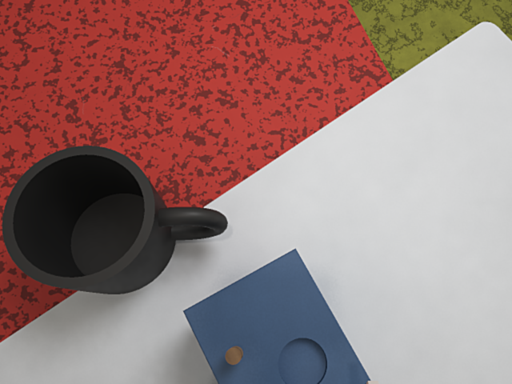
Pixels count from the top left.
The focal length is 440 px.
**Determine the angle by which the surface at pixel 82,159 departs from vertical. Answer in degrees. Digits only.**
1

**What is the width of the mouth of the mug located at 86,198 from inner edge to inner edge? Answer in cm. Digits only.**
6.1

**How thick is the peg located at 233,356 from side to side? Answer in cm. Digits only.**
0.7

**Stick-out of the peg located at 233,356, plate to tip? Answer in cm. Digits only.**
1.6

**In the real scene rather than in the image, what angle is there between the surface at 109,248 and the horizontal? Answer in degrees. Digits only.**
0

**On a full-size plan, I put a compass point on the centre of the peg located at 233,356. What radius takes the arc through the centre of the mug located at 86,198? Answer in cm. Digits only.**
10.0

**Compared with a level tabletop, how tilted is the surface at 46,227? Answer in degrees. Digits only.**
88

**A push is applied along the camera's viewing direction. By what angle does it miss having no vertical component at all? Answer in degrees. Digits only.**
73

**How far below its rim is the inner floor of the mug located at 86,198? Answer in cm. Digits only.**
6.2

